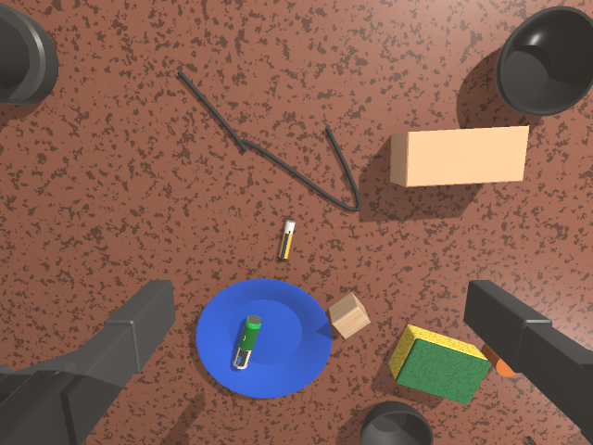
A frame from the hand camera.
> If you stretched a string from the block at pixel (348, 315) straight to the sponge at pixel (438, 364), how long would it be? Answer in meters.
0.127
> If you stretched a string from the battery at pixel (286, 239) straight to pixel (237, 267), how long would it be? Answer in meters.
0.071
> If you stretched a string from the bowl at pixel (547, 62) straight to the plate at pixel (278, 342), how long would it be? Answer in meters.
0.427
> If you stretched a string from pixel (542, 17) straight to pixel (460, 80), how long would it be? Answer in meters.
0.078
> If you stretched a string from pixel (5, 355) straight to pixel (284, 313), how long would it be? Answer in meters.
0.367
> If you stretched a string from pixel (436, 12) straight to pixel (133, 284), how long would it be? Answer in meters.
0.446
